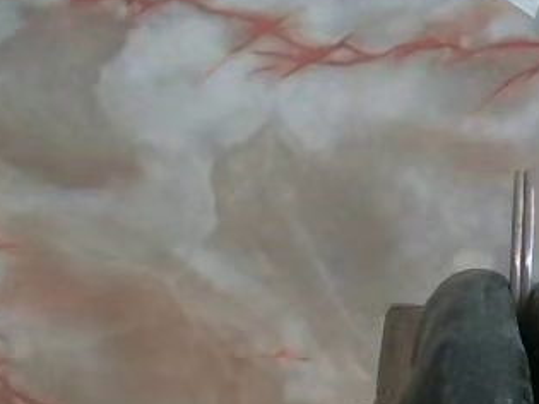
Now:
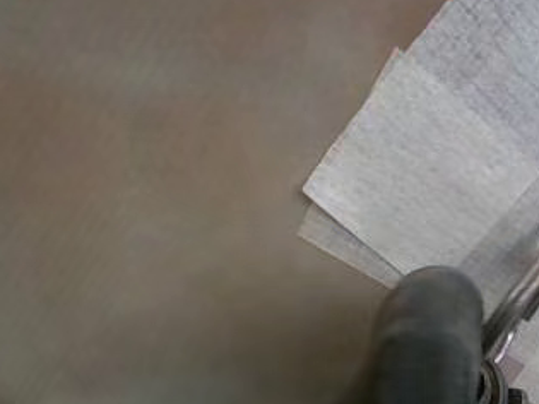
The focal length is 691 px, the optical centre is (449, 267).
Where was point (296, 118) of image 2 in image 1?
out of view
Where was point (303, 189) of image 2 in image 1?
out of view
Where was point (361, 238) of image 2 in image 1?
out of view
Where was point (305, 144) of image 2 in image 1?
out of view
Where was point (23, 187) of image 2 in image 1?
out of view
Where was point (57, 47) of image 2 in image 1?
out of view
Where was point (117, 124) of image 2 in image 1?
out of view
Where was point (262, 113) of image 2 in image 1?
out of view
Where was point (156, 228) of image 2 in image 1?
out of view
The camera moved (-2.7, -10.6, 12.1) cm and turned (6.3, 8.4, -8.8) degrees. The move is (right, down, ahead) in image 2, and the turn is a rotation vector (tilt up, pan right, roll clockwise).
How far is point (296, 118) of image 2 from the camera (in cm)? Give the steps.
Same point in image 1: out of view, so can't triangulate
Estimated depth ≈ 9.6 cm
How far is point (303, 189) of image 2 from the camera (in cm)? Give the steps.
Same point in image 1: out of view, so can't triangulate
Estimated depth ≈ 10.1 cm
